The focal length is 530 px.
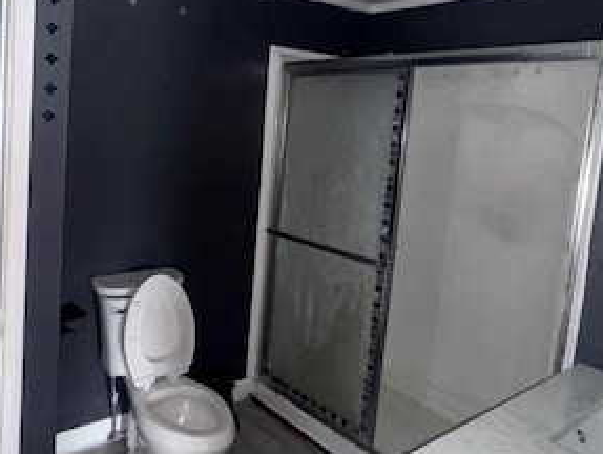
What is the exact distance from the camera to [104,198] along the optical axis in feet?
7.71

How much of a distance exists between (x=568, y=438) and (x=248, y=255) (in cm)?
185

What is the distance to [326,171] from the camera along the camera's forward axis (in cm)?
289

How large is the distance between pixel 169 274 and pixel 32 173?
3.52ft

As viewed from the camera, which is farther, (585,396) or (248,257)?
(248,257)

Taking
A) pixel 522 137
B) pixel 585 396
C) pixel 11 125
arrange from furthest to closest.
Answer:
pixel 522 137
pixel 585 396
pixel 11 125

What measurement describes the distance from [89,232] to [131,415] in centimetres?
95

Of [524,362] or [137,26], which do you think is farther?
[524,362]

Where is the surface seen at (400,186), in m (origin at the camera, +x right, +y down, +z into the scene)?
(0.42, -0.21, 2.63)

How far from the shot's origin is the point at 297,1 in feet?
9.61

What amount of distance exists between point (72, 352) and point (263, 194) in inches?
52.0

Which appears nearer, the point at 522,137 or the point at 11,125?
the point at 11,125

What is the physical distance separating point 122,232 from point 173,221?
282mm

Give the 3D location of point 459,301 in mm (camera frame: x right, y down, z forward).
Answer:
(783, 373, 3122)

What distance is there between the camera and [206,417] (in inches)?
87.7

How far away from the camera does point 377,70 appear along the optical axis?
2638 mm

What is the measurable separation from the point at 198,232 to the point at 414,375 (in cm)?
148

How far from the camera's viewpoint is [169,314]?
2388 millimetres

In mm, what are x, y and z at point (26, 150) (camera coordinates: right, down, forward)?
(-808, -223, 1400)

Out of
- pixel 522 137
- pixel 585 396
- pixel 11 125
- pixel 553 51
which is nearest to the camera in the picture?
pixel 11 125

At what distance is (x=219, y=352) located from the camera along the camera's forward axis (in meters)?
3.02

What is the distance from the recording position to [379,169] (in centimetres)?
268

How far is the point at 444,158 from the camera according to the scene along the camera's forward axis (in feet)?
9.98
